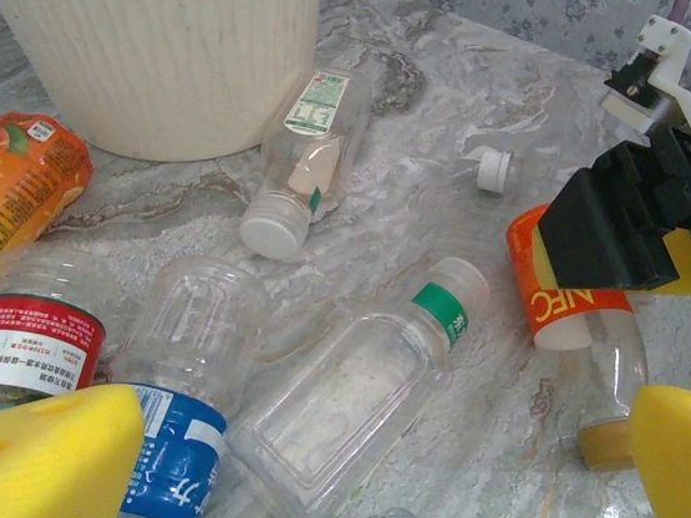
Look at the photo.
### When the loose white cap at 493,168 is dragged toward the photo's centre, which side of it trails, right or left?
Right.

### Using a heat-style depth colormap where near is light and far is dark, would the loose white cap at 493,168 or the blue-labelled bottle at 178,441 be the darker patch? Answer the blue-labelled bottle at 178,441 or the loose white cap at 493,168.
The loose white cap.

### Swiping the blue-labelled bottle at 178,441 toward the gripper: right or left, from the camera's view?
Right.

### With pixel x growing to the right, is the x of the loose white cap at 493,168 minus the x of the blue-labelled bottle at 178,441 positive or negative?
Positive.

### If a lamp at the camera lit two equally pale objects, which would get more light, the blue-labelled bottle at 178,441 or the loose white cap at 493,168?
The blue-labelled bottle.

